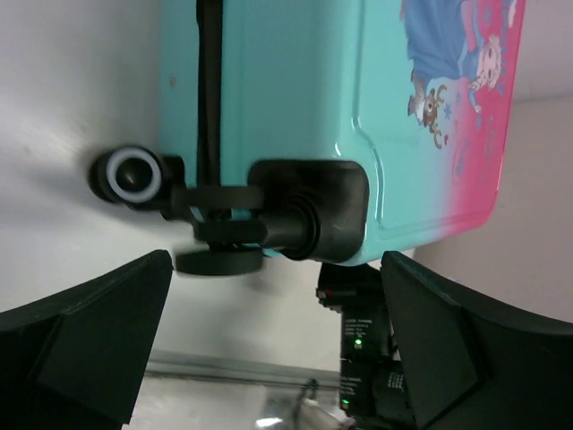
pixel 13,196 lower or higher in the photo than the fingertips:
higher
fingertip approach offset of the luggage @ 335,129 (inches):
2.8
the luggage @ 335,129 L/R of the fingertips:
right
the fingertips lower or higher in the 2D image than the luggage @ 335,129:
lower
